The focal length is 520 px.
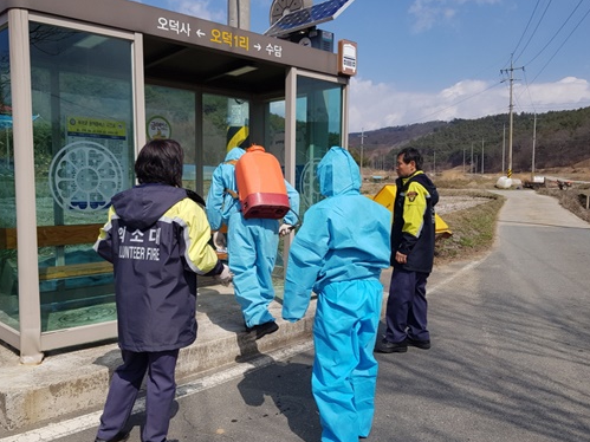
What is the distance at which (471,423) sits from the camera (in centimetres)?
337

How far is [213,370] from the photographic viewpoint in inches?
164

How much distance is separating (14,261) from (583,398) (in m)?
4.38

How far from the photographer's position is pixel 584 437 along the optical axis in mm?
3210

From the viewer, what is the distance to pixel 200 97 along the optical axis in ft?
23.0

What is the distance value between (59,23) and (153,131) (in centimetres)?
278

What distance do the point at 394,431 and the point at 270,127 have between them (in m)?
5.23

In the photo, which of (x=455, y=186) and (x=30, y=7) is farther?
(x=455, y=186)

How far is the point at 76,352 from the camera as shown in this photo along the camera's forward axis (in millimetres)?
3924

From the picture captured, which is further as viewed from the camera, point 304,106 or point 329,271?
point 304,106

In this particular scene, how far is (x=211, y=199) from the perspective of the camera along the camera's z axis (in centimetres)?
464

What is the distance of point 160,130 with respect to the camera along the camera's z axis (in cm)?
662

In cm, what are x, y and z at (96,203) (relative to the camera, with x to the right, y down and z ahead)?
(-168, -14, 432)

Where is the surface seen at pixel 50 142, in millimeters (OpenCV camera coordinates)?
(-1904, -611, 3973)

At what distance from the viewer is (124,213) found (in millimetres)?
2662

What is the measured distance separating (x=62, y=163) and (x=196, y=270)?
204 centimetres

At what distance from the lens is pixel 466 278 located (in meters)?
8.84

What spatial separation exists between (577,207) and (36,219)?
88.8 feet

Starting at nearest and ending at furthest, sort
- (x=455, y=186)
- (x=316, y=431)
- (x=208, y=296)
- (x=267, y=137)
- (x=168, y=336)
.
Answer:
(x=168, y=336), (x=316, y=431), (x=208, y=296), (x=267, y=137), (x=455, y=186)

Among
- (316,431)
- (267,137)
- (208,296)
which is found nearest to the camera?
(316,431)

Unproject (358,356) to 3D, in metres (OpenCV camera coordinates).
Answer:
(0.36, 0.76, 2.91)

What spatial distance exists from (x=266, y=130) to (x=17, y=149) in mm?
4378

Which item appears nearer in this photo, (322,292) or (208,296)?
(322,292)
